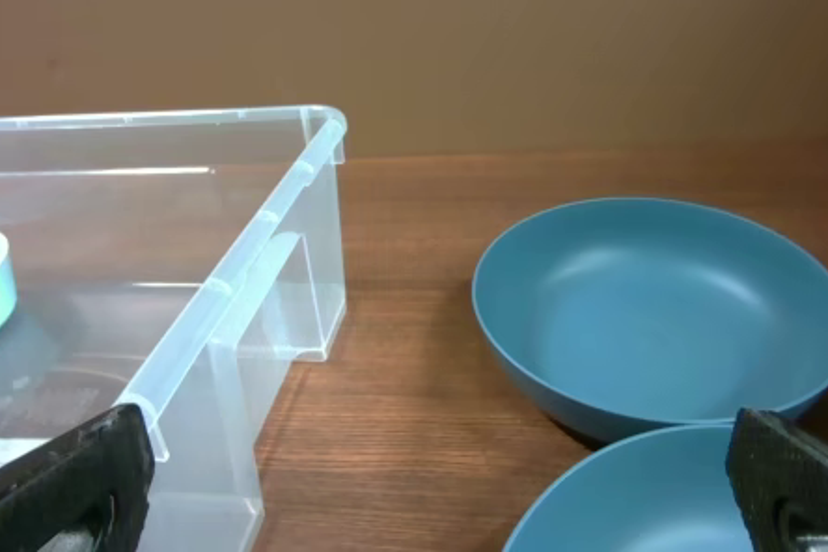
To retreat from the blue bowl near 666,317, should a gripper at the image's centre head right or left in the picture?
left
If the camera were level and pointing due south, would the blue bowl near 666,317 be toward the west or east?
west
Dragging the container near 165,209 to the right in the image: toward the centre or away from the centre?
toward the centre
